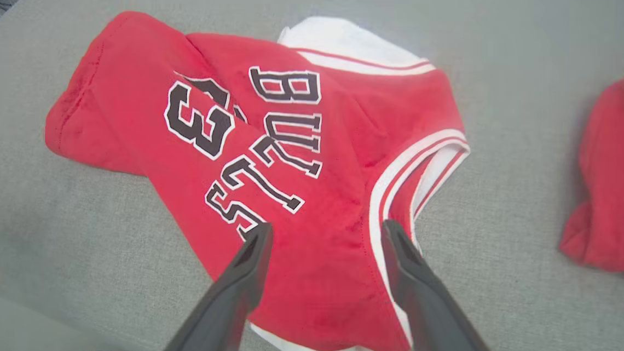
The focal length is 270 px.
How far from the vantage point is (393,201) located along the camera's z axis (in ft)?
0.584

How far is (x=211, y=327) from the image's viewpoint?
0.200ft

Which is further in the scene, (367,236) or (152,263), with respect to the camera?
(152,263)

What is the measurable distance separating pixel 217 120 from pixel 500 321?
248 mm

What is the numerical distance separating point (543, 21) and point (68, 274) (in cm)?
52.5

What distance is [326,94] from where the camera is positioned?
193mm

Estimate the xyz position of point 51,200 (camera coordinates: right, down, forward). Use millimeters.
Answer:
(-260, 25, 269)

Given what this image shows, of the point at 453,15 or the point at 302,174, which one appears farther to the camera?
the point at 453,15

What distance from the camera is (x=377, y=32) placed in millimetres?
287

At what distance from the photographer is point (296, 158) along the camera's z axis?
0.208 meters

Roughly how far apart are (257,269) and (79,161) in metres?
0.278

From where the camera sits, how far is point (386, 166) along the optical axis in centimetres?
19.0

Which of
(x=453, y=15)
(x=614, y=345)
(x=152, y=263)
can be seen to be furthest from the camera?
(x=453, y=15)

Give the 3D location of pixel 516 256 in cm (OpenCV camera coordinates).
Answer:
(14.6, 5.7, 17.9)

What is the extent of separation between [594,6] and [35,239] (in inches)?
24.58

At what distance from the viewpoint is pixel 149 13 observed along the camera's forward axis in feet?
1.197

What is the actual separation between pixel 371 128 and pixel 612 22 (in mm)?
303

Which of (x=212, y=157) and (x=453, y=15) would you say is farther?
(x=453, y=15)

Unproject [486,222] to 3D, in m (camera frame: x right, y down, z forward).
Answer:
(0.129, 0.034, 0.192)

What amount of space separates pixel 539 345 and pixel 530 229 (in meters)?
0.079

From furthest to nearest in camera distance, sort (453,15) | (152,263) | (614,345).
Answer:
(453,15), (152,263), (614,345)

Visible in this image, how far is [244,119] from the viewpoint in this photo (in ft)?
0.752

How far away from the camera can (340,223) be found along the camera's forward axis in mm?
168
